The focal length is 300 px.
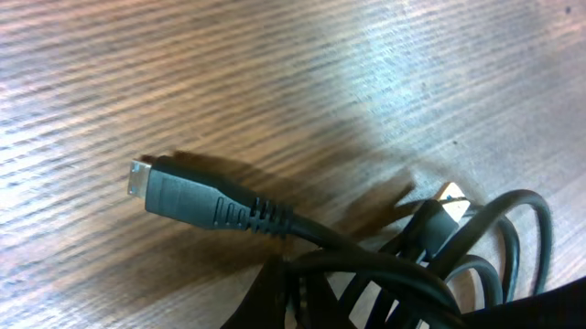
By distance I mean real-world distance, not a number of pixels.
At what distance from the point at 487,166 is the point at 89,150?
0.536 feet

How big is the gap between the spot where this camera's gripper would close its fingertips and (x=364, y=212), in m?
0.040

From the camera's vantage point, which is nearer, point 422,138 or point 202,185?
point 202,185

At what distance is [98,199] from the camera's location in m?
0.080

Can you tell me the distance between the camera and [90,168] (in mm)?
78

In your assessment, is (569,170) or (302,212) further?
(569,170)

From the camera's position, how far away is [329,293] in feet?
0.225

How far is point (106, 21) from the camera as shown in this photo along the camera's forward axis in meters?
0.074

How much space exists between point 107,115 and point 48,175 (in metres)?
0.020

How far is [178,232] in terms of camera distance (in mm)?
90

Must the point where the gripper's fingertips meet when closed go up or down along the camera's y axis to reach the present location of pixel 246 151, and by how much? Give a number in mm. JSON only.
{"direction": "up", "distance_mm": 38}

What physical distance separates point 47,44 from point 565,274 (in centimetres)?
29.1

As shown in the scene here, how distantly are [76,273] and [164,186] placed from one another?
1.38 inches

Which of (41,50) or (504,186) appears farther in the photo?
(504,186)

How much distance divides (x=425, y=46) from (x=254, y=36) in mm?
70

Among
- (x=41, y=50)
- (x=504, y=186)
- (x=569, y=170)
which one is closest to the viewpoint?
(x=41, y=50)

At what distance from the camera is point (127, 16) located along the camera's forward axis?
0.076 meters

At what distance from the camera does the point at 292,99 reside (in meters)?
0.097

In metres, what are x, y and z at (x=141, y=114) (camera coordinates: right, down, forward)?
(-0.041, -0.014, 0.080)

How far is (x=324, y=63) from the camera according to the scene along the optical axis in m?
0.100

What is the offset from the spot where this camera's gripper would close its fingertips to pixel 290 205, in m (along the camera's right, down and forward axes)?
(0.000, -0.020, 0.008)

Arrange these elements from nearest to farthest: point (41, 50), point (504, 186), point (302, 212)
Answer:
point (41, 50) < point (302, 212) < point (504, 186)

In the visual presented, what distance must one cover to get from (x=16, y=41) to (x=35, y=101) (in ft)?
0.045

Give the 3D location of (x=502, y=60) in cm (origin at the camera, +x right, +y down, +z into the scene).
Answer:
(9.6, -4.8, 13.6)

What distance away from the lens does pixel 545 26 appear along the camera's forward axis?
144 mm

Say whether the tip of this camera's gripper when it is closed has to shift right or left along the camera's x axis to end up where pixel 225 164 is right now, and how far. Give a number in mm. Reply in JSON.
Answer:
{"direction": "left", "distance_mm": 20}

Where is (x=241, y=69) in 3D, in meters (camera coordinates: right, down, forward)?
(-0.016, -0.029, 0.089)
